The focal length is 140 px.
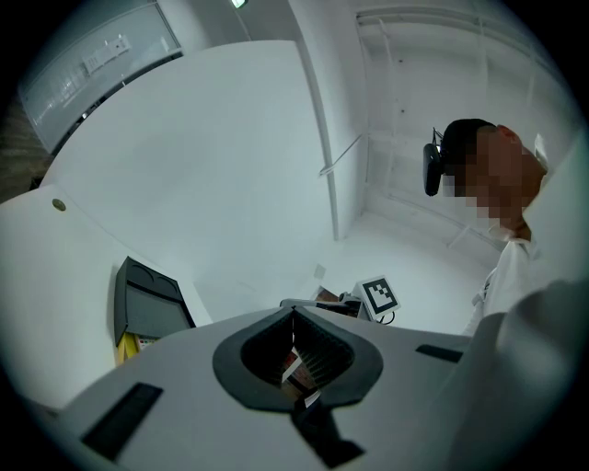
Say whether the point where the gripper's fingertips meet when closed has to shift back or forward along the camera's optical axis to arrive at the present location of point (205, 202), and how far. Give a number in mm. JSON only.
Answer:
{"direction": "forward", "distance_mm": 473}

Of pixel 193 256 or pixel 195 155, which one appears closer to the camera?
pixel 195 155

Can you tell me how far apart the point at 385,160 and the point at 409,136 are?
471 millimetres

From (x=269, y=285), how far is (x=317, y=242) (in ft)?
2.479

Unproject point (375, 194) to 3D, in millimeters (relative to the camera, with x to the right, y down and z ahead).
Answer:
(1389, -716, 2109)

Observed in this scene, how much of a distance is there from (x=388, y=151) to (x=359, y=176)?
1.821 feet

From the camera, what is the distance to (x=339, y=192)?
4.741ft

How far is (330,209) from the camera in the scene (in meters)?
1.595

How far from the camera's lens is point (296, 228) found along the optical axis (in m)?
1.231

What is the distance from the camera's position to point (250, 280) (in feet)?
3.437

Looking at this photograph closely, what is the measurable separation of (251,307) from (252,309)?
3.4cm

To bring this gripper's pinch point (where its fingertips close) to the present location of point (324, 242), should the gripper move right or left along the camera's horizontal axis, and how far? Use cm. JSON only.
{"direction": "right", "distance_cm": 39.9}

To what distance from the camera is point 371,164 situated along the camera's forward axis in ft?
5.816

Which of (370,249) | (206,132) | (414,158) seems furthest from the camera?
(370,249)

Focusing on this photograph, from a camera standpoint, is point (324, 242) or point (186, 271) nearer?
point (186, 271)

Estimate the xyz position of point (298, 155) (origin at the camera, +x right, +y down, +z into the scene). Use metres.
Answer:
(0.033, -0.564, 0.889)

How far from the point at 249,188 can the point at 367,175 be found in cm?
195.1

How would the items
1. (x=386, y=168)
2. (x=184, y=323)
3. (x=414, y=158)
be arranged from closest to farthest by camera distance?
(x=184, y=323), (x=414, y=158), (x=386, y=168)

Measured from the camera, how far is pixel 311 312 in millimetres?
96

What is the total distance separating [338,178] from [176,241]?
140.3cm

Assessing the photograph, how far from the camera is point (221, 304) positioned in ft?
2.957

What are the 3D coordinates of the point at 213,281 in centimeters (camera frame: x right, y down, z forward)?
(-50.8, 28.5, 78.2)

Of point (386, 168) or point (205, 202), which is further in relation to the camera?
point (386, 168)

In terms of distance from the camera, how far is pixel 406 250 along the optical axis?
6.172 feet

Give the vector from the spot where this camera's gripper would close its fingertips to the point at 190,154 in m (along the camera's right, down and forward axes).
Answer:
(-0.431, -0.391, 0.331)

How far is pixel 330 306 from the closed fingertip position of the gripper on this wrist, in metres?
0.105

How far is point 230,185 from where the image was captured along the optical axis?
0.642m
